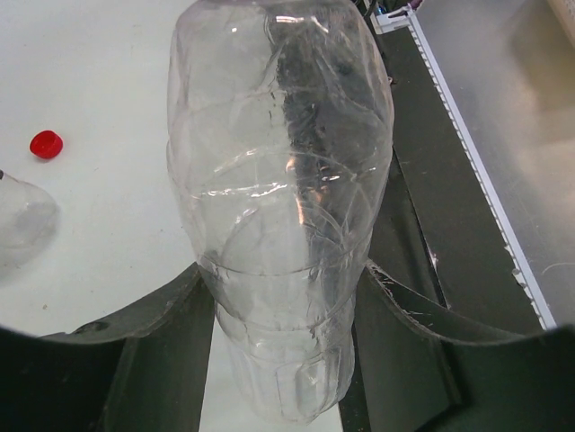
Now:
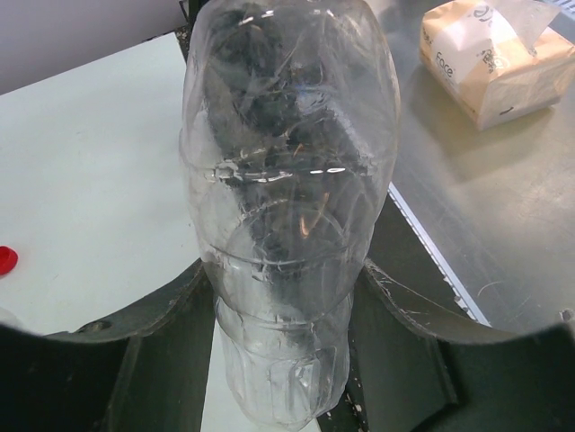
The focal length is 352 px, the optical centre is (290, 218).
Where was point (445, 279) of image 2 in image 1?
[506, 248]
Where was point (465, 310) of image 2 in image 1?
[523, 286]
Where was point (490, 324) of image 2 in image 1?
[547, 308]
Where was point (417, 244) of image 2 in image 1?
[482, 203]
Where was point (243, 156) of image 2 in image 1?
moved
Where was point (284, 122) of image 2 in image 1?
moved
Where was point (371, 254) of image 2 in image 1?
[426, 204]
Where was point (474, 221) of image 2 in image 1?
[558, 190]
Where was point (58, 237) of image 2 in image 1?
[102, 131]
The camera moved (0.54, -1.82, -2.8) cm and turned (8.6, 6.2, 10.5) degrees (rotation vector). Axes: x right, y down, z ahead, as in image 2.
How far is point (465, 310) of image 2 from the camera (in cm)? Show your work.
In image 1: (523, 286)
Lens distortion: small
Corrected for the turn = (523, 286) rotated by (-8.6, -6.2, -10.5) degrees = (491, 297)
Disparity in x = 491 - 465 = 26 px
Pixels from centre = 491 - 290 = 201 px
Depth = (focal length × move right - pixels from centre × move ahead) / disparity = (352 × 0.54 - 201 × (-2.8)) / 26 = (190.08 - (-562.8)) / 26 = 752.88 / 26 = 29.0 cm
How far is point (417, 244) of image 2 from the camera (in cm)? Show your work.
In image 1: (482, 203)
Lens distortion: small
Corrected for the turn = (482, 203) rotated by (-8.6, -6.2, -10.5) degrees = (434, 225)
Disparity in y = 225 - 244 = -19 px
Pixels from centre = 225 - 218 = 7 px
Depth = (focal length × move down - pixels from centre × move ahead) / disparity = (352 × (-1.82) - 7 × (-2.8)) / (-19) = (-640.64 - (-19.6)) / (-19) = -621.04 / (-19) = 32.7 cm
